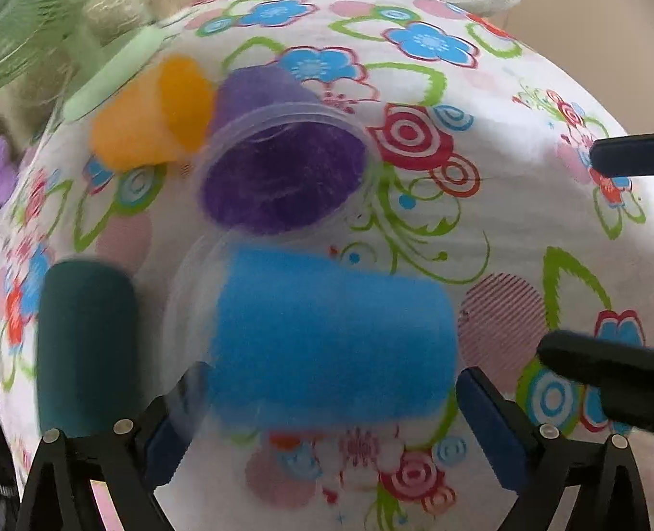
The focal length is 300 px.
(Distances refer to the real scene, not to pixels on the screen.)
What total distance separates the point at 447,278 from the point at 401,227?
35 mm

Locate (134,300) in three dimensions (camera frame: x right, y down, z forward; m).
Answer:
(-0.104, 0.018, 0.135)

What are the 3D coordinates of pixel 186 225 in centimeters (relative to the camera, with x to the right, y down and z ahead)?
(-8.3, -2.4, 15.9)

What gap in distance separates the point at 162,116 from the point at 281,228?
0.09m

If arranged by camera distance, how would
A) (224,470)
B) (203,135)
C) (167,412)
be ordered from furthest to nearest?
(203,135)
(224,470)
(167,412)

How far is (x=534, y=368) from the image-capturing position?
0.388 ft

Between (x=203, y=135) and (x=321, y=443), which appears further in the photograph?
(x=203, y=135)

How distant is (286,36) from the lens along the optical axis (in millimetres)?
210

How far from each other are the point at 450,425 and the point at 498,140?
173 millimetres

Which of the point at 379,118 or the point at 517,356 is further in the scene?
the point at 379,118

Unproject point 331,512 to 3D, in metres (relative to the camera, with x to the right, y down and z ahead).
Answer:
(0.002, 0.121, 0.108)

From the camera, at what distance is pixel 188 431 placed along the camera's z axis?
0.08m

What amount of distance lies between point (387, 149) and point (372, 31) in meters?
0.15

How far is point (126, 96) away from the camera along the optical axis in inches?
4.74

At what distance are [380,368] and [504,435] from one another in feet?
0.15

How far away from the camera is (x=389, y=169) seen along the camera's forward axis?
157 millimetres

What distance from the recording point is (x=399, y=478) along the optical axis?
111mm

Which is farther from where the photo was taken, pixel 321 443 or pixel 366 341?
pixel 321 443

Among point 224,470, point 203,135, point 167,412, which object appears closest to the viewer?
point 167,412

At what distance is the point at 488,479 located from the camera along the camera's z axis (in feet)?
0.34

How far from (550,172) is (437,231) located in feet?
0.34

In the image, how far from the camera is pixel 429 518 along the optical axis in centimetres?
10.1

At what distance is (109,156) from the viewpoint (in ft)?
0.47
